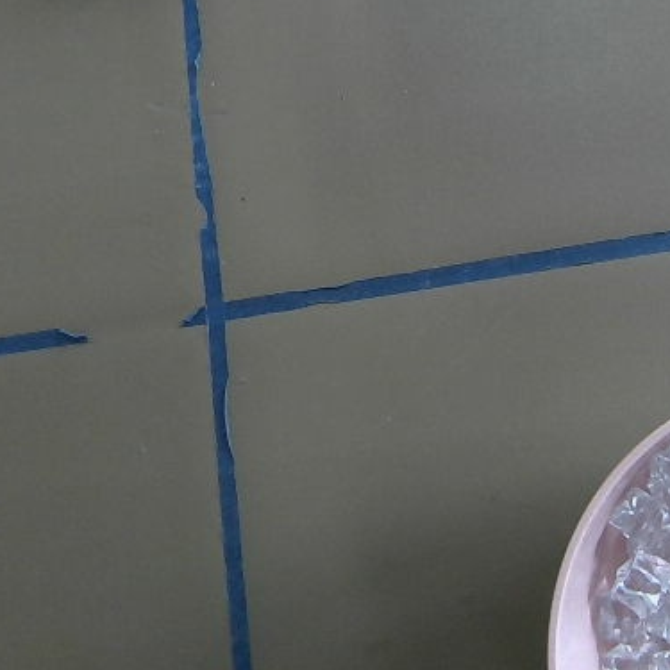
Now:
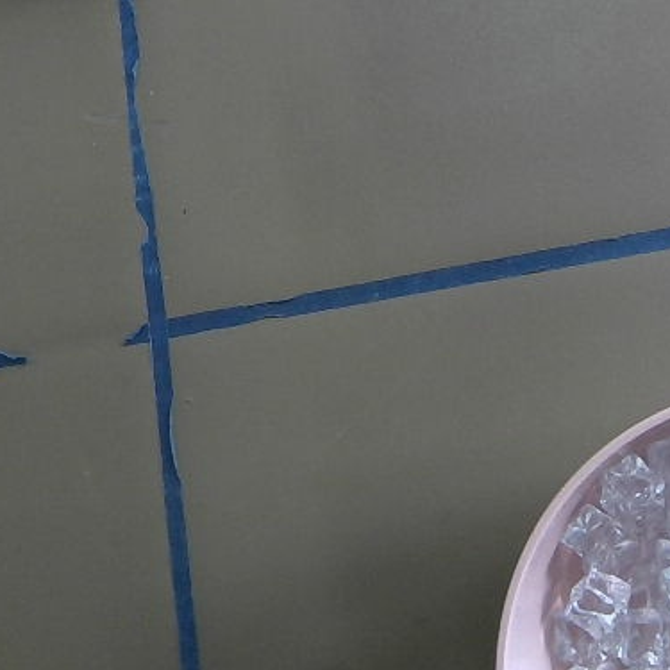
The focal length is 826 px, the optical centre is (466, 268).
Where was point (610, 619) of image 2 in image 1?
[655, 599]
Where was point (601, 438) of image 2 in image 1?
[645, 427]
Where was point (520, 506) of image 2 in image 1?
[564, 491]
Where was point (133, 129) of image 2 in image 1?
[194, 119]
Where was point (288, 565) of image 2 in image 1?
[336, 543]
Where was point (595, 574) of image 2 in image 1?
[642, 555]
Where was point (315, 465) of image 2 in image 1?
[364, 446]
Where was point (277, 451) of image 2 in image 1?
[328, 432]
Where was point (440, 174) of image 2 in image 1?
[491, 167]
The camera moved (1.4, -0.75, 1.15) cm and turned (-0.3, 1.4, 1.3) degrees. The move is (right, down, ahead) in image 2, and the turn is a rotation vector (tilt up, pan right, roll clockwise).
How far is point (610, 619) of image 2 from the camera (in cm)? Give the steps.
Match in image 1: (655, 599)
Lens distortion: small
Without the rotation = (655, 599) rotated by (0.3, -1.4, -1.3) degrees = (641, 588)
Disparity in x = 641 − 610 = 31 px
Pixels from centre = 641 − 466 = 175 px
Depth = (focal length × move right − pixels from centre × move ahead) / disparity = (826 × 1.4 − 175 × 1.15) / 31 = (1156.4 − 201.25) / 31 = 955.15 / 31 = 30.8 cm
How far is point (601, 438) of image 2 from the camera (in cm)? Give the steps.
Match in image 1: (645, 427)
Lens distortion: small
Without the rotation = (645, 427) rotated by (0.3, -1.4, -1.3) degrees = (627, 418)
Disparity in x = 627 − 601 = 26 px
Pixels from centre = 627 − 466 = 161 px
Depth = (focal length × move right − pixels from centre × move ahead) / disparity = (826 × 1.4 − 161 × 1.15) / 26 = (1156.4 − 185.15) / 26 = 971.25 / 26 = 37.4 cm
